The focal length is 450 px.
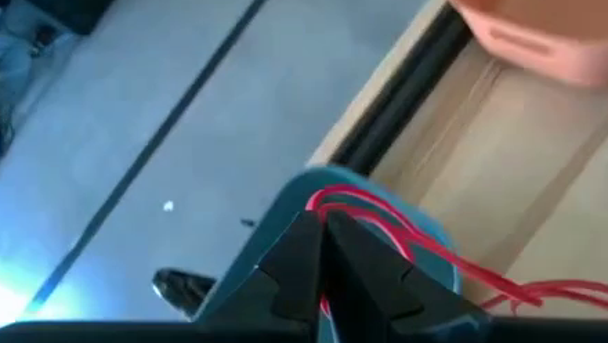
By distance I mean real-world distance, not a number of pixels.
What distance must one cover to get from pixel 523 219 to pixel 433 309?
20.0cm

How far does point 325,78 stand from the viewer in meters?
1.447

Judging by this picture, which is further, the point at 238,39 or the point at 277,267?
the point at 238,39

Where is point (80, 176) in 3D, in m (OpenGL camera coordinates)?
(-1.000, -0.021, -1.956)

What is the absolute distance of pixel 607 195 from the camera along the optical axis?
8.77 inches

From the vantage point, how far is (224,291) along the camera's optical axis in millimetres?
242

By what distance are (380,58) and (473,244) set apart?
119.2 centimetres

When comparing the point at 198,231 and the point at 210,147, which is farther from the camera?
the point at 210,147

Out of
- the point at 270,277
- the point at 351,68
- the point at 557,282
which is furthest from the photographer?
the point at 351,68

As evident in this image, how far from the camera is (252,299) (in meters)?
0.064

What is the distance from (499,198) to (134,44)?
7.152 ft

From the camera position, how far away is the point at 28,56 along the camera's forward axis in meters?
2.652

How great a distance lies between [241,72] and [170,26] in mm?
597

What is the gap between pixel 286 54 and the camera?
1.575m

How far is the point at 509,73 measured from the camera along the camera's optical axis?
26.6 centimetres

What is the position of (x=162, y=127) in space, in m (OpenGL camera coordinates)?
(-0.575, 0.177, -1.784)

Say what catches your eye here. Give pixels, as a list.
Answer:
- red rubber band [391,231]
- grey-blue basket [438,267]

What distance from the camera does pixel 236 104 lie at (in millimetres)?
1613
